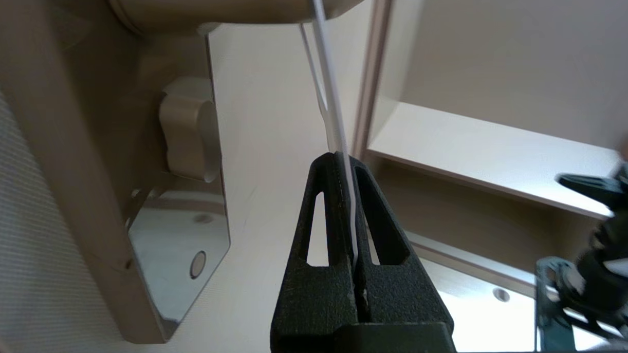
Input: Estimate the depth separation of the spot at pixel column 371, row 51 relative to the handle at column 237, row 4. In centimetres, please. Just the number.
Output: 83.8
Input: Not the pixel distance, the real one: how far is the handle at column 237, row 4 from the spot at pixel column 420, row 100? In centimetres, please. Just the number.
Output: 142.9
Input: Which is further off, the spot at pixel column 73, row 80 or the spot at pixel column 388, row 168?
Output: spot at pixel column 388, row 168
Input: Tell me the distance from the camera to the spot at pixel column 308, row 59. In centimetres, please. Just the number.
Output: 44.8
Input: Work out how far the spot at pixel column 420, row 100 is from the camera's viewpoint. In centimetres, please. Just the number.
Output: 141.2
